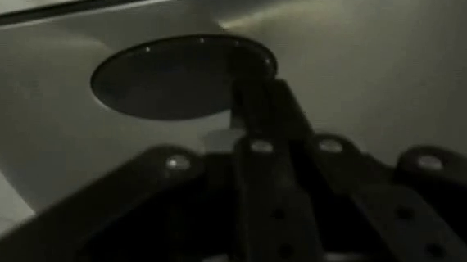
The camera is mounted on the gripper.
Give an estimate of the overall length of the dark oval button at column 164, row 80.
=> 5.8 cm
